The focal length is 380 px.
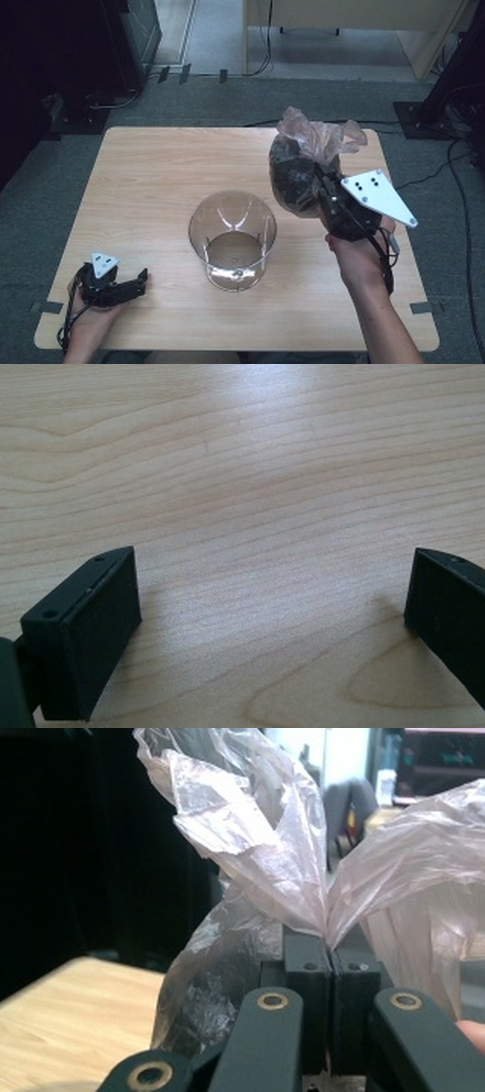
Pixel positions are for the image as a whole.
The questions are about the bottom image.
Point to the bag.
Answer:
[310, 896]

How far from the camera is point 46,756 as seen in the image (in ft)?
4.33

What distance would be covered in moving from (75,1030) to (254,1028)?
22.12 inches

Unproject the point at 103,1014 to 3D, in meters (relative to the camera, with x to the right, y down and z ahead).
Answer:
(-0.203, 0.155, 0.583)

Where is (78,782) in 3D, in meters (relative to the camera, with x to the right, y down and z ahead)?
(-0.550, -0.432, 1.365)

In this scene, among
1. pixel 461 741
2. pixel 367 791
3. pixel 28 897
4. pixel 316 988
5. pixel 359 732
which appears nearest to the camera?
pixel 316 988

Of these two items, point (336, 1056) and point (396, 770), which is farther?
point (396, 770)

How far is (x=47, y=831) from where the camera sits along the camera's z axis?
137.0cm

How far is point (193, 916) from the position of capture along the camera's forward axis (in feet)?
4.98

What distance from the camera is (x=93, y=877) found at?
1524 mm

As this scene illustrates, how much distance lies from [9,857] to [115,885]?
39.8 cm

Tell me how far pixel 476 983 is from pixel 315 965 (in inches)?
78.82

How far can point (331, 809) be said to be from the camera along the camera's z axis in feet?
11.12

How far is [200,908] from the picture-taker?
1.54 m

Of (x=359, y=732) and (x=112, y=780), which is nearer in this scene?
(x=112, y=780)

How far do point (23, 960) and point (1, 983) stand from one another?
100 mm

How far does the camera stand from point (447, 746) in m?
1.60

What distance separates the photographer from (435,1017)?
0.06 m
